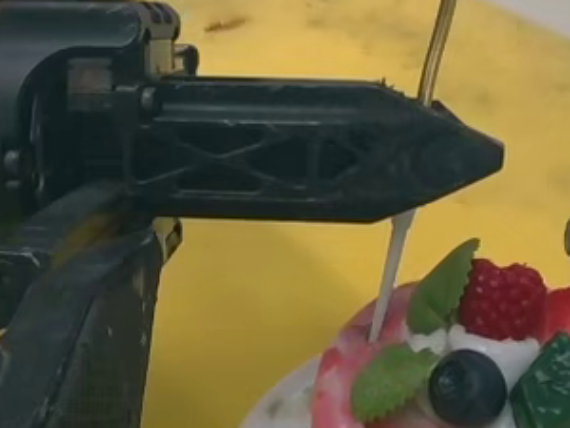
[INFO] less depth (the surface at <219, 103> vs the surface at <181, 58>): the surface at <219, 103>
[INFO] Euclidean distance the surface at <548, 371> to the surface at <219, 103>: 8 cm
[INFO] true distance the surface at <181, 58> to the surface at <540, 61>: 28 cm
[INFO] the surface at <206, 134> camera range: 14 cm
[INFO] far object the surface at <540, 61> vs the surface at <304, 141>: the surface at <540, 61>
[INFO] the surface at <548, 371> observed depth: 14 cm
